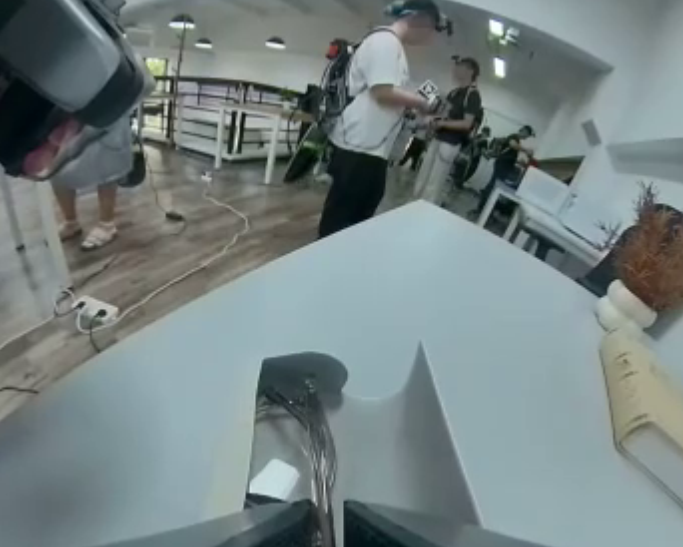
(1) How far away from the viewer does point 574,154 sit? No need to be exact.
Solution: about 291 cm
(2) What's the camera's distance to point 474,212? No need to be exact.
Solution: about 433 cm
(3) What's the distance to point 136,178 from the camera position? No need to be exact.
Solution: about 167 cm
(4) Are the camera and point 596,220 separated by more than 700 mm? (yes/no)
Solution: yes
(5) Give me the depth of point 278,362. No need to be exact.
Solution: about 15 cm
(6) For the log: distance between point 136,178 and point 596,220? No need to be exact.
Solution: about 279 cm
